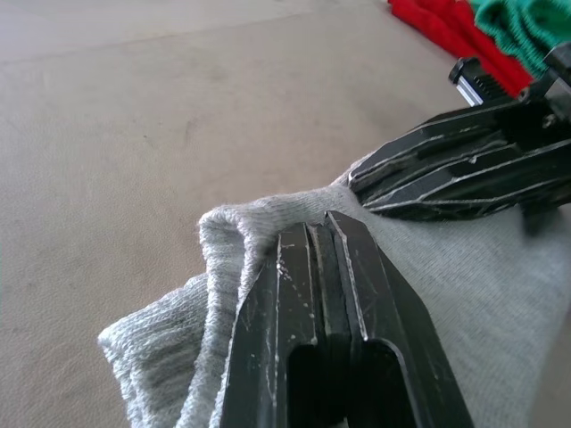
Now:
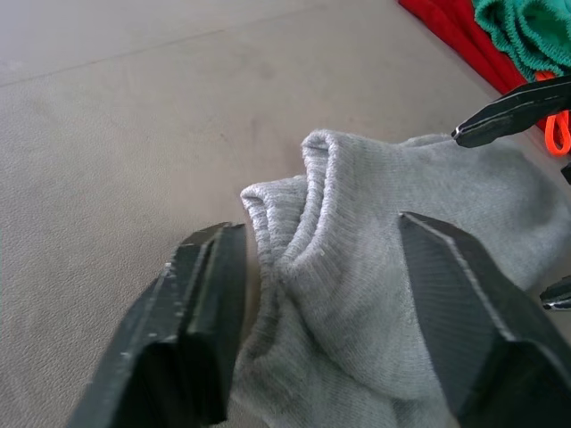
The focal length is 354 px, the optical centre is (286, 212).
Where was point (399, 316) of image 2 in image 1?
hidden
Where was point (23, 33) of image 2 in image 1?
out of view
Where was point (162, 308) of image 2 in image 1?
on the gripper
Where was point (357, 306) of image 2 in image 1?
hidden
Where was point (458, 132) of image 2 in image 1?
moved
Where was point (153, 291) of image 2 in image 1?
on the gripper
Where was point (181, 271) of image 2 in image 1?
on the gripper
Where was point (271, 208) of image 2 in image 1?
moved
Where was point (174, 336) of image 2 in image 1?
on the gripper
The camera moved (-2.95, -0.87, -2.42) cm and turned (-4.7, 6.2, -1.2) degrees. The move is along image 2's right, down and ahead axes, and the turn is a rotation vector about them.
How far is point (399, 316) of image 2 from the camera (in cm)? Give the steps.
Same point in image 1: hidden, so can't triangulate
Depth by eye ≈ 10.3 cm
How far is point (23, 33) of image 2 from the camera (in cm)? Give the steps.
Same point in image 1: out of view, so can't triangulate
Depth by eye ≈ 13.6 cm
